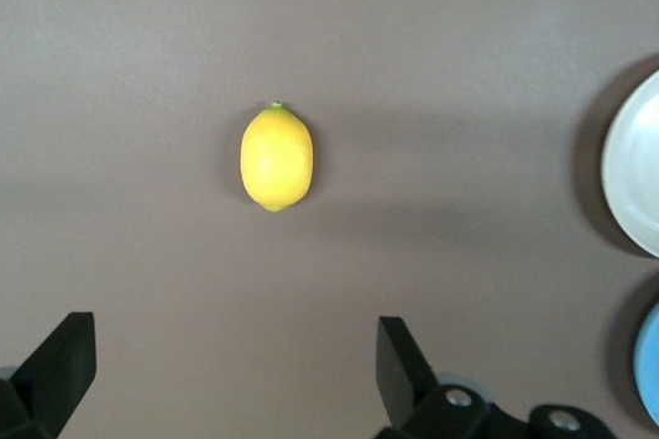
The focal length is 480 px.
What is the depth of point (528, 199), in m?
0.450
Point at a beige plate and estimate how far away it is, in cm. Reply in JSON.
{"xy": [631, 167], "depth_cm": 43.2}
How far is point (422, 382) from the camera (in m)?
0.114
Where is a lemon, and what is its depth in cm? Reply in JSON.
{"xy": [276, 157], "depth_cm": 39.0}
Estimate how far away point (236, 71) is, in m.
0.437
